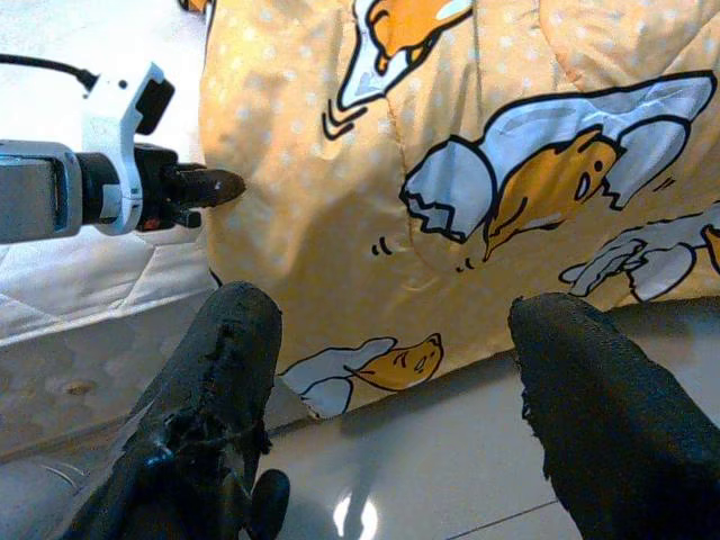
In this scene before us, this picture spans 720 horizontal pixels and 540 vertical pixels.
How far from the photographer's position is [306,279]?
442 mm

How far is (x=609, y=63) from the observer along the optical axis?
1.297 feet

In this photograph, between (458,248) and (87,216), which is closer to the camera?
(87,216)

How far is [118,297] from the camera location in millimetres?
428

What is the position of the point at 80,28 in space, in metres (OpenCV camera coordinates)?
(-0.333, -0.284, 0.547)

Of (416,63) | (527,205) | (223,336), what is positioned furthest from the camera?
(527,205)

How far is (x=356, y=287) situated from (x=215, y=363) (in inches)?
15.95

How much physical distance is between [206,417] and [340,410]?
65.5 centimetres

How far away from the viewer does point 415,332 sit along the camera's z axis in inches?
23.04

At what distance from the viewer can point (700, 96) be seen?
0.413 m

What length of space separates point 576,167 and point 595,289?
28.1 centimetres

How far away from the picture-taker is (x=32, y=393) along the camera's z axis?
1.670 feet

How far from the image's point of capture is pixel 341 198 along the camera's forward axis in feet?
1.296

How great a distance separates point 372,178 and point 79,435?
1.787ft

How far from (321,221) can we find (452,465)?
0.541 meters

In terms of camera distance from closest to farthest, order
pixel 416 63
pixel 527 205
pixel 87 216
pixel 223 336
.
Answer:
pixel 223 336 → pixel 87 216 → pixel 416 63 → pixel 527 205

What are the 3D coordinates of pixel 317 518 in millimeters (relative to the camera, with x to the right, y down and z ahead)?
(-67, 413, 751)

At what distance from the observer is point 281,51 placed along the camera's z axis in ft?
1.299

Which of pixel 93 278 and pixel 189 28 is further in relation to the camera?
pixel 189 28

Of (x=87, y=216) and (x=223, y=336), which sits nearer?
(x=223, y=336)

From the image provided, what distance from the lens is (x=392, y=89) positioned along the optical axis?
14.51 inches

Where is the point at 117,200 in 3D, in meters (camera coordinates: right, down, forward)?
(-0.153, -0.042, 0.291)

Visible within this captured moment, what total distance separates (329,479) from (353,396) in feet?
0.672
